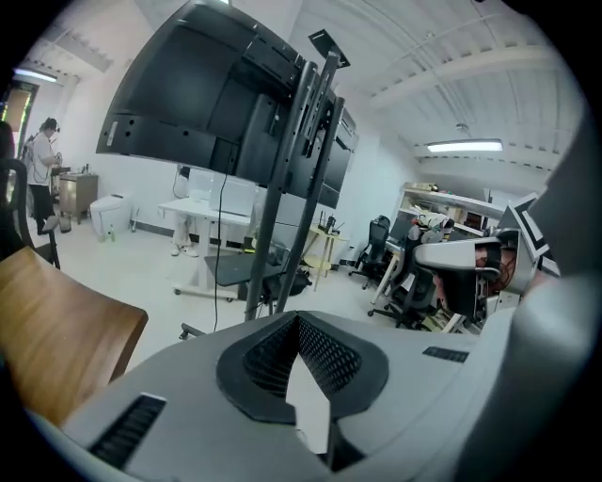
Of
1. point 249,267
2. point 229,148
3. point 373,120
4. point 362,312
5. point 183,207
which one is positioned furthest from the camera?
point 373,120

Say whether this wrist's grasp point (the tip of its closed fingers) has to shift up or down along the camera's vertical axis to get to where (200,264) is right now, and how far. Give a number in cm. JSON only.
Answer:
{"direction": "down", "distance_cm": 14.2}

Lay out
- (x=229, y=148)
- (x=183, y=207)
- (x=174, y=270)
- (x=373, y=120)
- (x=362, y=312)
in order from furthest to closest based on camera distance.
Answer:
(x=373, y=120)
(x=362, y=312)
(x=174, y=270)
(x=183, y=207)
(x=229, y=148)

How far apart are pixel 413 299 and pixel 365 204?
5.866 feet

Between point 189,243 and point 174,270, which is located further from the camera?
point 189,243

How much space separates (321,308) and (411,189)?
2.944 m

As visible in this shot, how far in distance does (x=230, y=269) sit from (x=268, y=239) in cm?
24.2

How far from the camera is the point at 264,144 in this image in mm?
438

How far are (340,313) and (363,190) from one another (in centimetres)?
196.9

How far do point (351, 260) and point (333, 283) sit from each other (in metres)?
0.943

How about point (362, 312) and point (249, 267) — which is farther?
point (362, 312)

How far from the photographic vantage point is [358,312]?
59.67 inches

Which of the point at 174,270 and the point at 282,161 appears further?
the point at 174,270

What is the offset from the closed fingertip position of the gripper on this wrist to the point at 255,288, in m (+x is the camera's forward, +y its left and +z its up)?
(0.431, 0.183, -0.148)

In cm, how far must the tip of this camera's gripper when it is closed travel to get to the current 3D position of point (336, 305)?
166.9

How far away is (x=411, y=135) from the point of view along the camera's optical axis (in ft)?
6.861

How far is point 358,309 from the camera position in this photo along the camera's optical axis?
61.69 inches

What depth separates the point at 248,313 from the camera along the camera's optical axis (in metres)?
0.575

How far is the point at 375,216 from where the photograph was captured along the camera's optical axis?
2.613 meters

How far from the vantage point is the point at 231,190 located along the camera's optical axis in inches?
34.23

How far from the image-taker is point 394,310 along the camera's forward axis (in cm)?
153.9

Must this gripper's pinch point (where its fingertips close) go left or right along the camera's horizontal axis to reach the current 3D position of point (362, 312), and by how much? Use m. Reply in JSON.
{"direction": "right", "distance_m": 0.763}

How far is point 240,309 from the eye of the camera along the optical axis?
110.0 cm

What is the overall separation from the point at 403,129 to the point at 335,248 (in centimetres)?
280.3

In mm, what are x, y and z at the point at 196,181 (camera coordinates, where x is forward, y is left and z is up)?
(1032, 894, 500)

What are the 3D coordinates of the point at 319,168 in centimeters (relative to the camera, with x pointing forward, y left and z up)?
(56.1, -8.6, 29.4)

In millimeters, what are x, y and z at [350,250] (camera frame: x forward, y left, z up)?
(2648, -995, -239)
